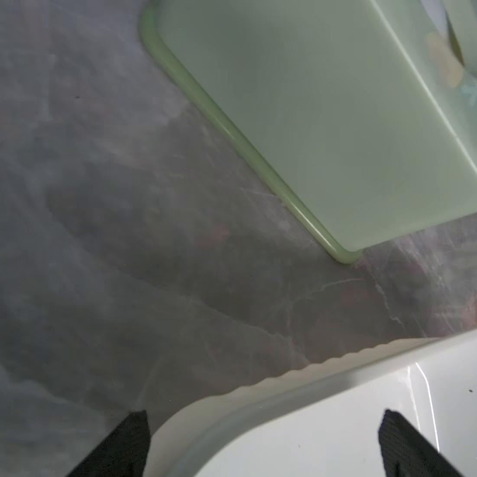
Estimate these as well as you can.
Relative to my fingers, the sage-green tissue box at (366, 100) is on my right.
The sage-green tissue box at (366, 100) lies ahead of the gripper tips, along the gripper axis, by seventy-seven millimetres.
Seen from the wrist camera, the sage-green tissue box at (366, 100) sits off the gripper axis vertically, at ninety millimetres up.
